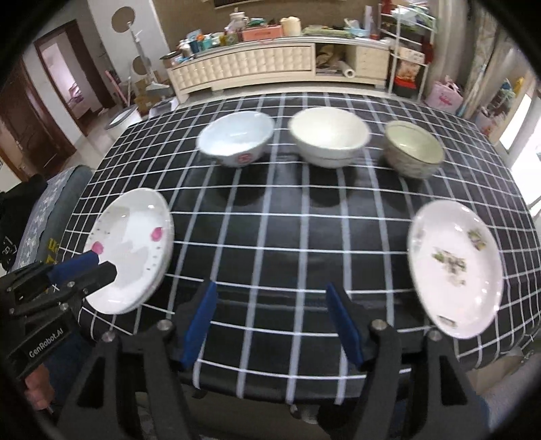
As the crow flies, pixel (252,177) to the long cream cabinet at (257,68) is 1443 millimeters.
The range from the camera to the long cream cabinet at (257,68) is 1198 millimeters.
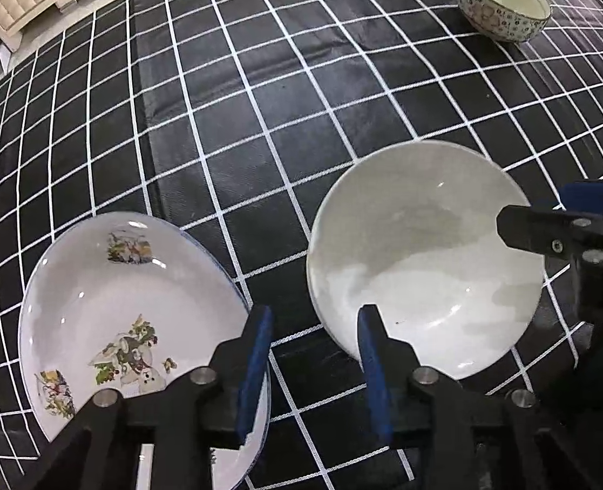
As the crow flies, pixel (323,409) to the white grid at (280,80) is 241 millimeters.
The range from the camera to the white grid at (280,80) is 240 millimeters.
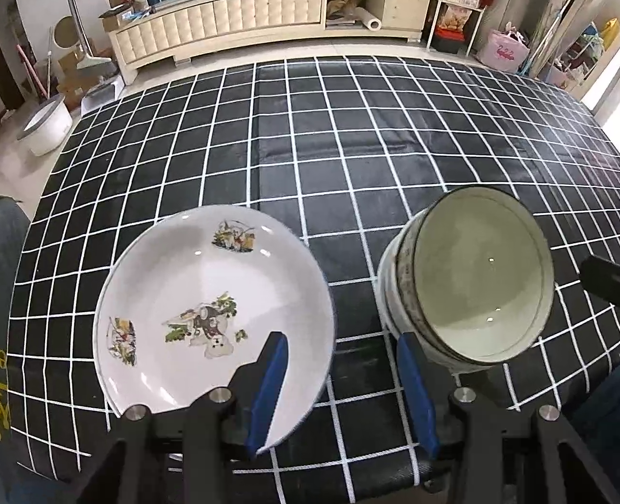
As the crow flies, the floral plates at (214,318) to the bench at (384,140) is 256 millimeters.
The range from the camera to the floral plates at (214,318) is 212 millimeters.
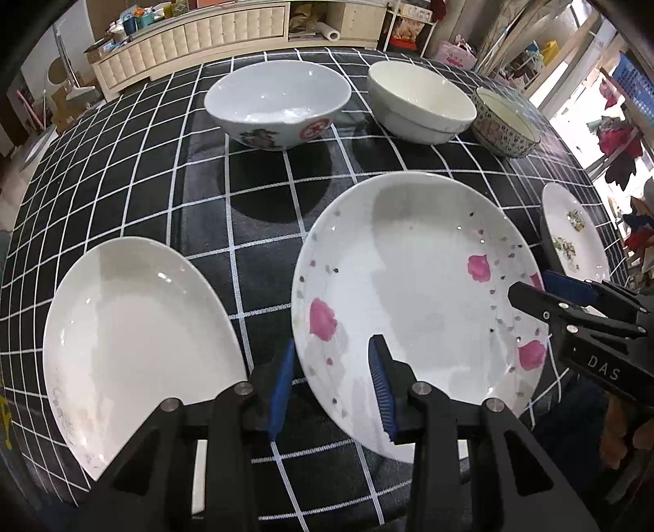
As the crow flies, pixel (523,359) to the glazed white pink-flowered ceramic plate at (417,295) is 98 millimeters.
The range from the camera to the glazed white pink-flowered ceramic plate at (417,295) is 158 millimeters.
